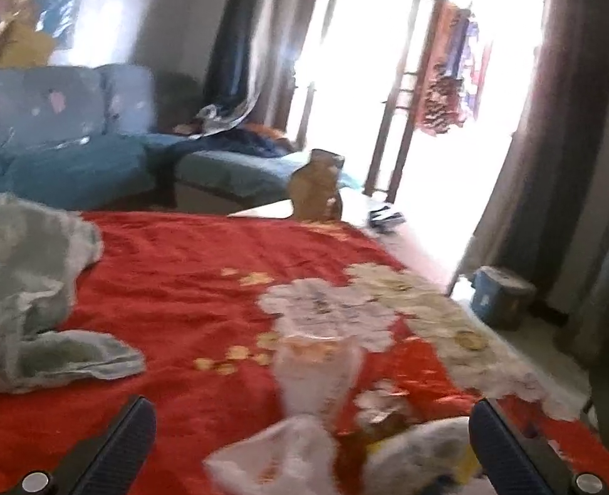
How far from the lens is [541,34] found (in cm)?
160.7

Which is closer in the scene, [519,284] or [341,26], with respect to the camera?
[519,284]

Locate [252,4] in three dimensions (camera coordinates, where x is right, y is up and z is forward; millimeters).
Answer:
(-379, 1777, 2380)

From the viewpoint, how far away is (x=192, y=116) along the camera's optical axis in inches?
110.09

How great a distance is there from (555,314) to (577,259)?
354 millimetres

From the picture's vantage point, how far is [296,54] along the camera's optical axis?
104.60 inches

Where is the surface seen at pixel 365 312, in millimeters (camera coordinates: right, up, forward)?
(73, -78, 455)

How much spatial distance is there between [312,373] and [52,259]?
270 mm

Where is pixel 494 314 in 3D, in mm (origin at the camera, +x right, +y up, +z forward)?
(958, -316, 1751)

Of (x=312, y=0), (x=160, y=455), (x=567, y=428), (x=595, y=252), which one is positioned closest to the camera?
(x=160, y=455)

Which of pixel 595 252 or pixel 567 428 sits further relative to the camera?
pixel 595 252

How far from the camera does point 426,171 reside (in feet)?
9.24

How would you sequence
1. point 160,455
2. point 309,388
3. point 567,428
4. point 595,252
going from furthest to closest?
1. point 595,252
2. point 567,428
3. point 309,388
4. point 160,455

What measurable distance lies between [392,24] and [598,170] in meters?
1.64

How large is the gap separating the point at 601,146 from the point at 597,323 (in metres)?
0.95

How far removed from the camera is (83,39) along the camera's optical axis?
2.20 metres

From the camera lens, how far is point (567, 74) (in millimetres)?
1556

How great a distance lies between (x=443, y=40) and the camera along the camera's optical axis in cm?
241.3

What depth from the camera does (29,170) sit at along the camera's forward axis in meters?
1.42

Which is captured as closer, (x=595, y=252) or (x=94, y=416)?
(x=94, y=416)

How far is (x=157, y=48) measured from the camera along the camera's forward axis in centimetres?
281.4

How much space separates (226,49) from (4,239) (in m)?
2.64

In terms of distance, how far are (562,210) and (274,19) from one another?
7.635ft
